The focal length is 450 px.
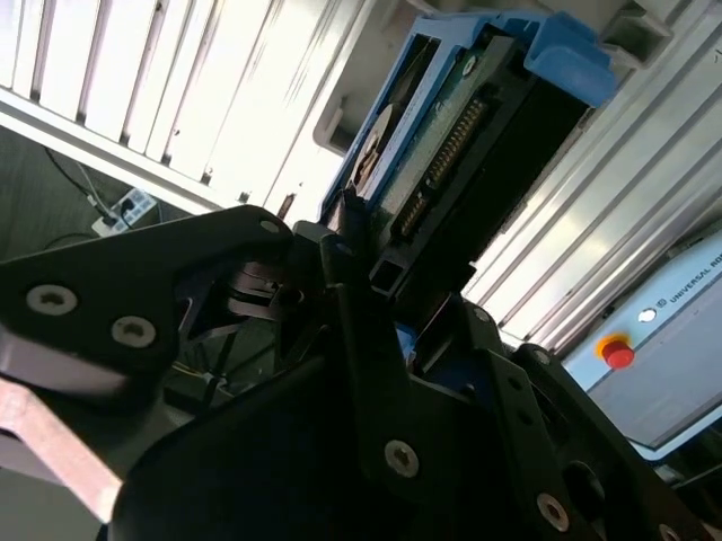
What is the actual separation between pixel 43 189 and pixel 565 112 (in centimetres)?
162.0

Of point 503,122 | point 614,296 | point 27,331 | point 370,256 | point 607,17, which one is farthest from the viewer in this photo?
point 614,296

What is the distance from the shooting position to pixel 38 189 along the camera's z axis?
4.431ft

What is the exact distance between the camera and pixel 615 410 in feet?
1.79

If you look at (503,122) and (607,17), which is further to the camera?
(607,17)

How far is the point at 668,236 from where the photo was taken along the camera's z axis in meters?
0.46

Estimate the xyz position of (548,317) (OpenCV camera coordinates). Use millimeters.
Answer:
(220, 56, 516)

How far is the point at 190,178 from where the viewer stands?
17.07 inches

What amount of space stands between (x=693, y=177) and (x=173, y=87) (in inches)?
19.23

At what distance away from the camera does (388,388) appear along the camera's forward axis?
76 millimetres

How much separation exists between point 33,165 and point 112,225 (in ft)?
0.90

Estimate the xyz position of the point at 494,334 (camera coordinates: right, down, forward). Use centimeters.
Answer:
(3.6, 1.8, 11.9)

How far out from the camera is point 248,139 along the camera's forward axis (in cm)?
41.4

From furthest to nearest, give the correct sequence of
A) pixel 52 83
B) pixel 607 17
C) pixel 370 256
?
pixel 52 83
pixel 607 17
pixel 370 256

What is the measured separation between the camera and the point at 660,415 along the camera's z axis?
0.55 m

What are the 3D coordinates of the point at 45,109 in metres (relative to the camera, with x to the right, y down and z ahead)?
(-0.283, -0.143, 0.399)

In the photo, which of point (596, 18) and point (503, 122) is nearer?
point (503, 122)

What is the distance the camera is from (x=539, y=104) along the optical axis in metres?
0.10

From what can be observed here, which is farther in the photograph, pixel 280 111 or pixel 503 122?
pixel 280 111

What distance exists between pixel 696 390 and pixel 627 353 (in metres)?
0.14

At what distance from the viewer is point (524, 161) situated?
0.341 feet

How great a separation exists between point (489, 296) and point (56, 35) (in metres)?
0.48
